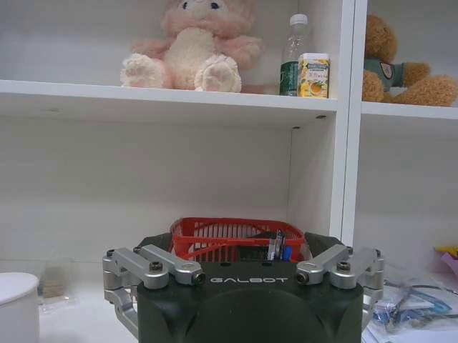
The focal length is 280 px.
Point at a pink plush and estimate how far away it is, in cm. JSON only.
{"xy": [205, 48], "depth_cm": 51.2}
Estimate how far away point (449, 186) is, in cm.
67.7
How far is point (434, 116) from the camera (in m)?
0.424
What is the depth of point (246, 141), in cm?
64.8
